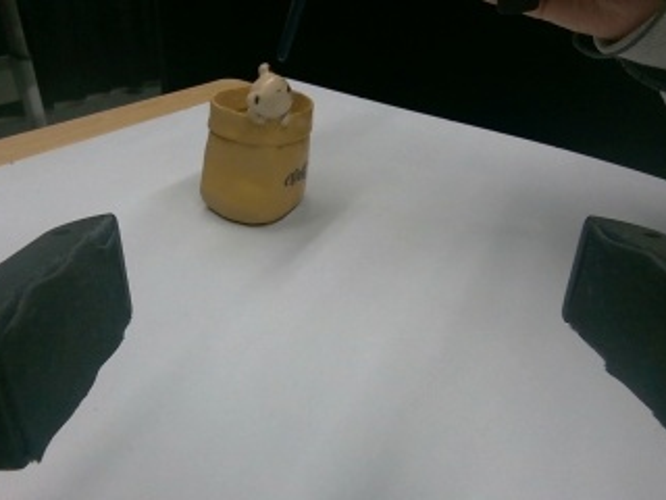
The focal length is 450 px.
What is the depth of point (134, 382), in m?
0.205
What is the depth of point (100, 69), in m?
2.295
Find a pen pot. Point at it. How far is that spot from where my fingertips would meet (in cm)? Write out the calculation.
Where the fingertips would meet: pixel (355, 276), depth ≈ 11.2 cm
Pen pot: pixel (254, 171), depth ≈ 30.2 cm
Forward = object depth - fingertip depth = 30.2 - 11.2 = 19.0 cm
Right of the fingertips ≈ -4.9 cm
Down from the fingertips ≈ -5.8 cm
Distance = sqrt(forward^2 + right^2 + down^2) = sqrt(19.0^2 + (-4.9)^2 + (-5.8)^2) = 20.5 cm
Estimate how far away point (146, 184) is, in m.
0.359
